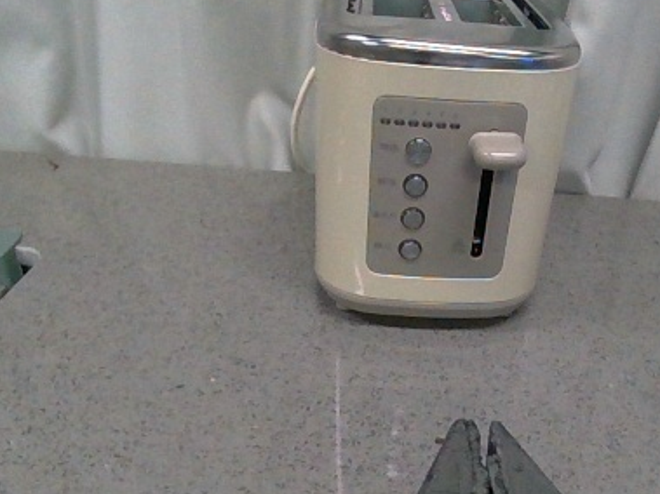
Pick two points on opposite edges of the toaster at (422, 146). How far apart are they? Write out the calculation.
Physical span ≈ 14.4 cm
Endpoints: (316, 139), (559, 155)
Span in the image = √((559 - 316)² + (155 - 139)²) = 244 px
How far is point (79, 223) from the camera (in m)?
0.576
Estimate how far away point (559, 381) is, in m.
0.435
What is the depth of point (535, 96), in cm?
38.4
